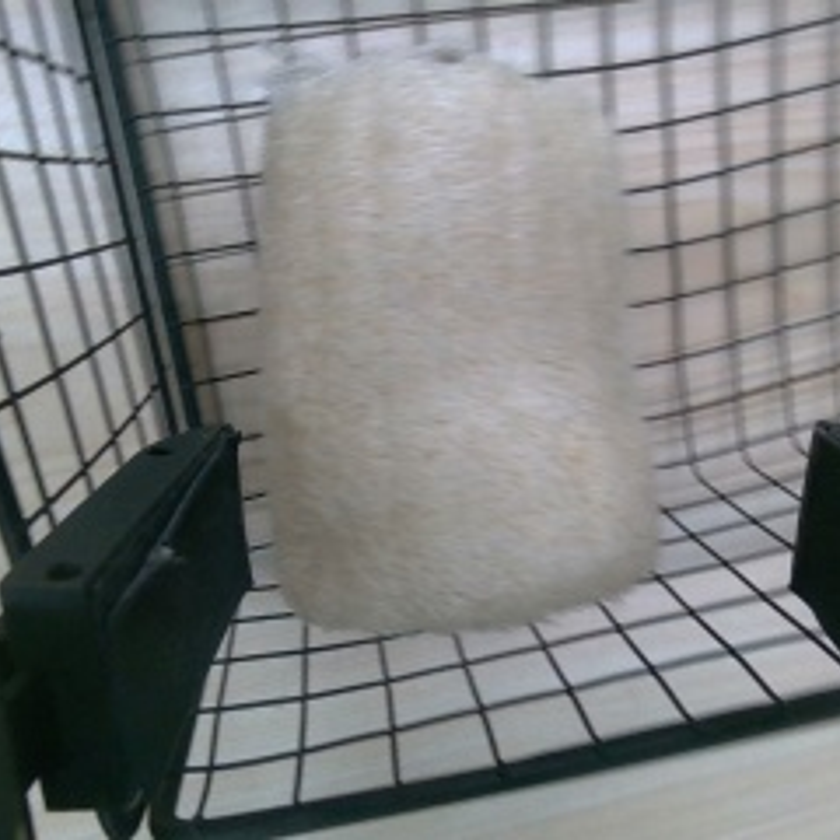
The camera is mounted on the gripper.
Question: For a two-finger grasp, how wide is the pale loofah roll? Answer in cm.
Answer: 5.1 centimeters

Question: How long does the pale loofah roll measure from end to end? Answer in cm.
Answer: 7.6 centimeters

